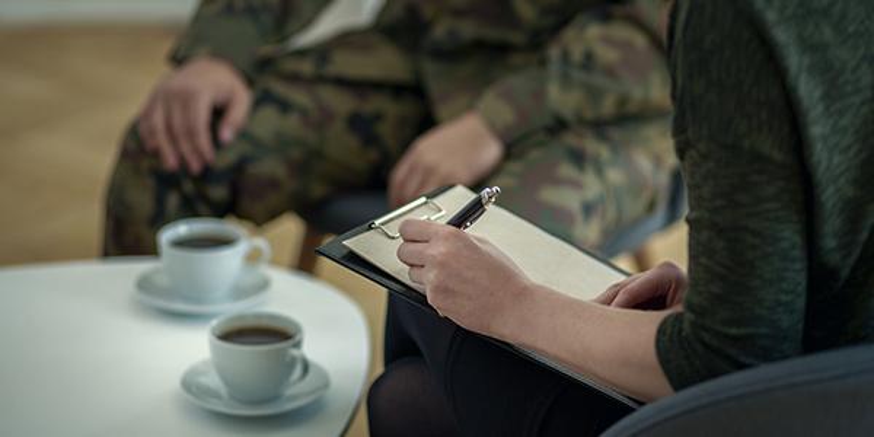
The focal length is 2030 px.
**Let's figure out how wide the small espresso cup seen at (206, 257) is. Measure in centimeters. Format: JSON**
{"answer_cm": 9}

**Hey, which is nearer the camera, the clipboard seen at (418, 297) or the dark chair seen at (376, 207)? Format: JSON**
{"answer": "clipboard"}

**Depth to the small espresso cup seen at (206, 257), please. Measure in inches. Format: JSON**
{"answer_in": 83}

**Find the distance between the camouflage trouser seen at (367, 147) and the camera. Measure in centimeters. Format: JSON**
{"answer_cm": 261}

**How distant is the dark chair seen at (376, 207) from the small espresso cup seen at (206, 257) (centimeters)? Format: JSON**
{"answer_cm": 46}

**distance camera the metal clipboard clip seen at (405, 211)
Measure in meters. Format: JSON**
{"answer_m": 1.83}

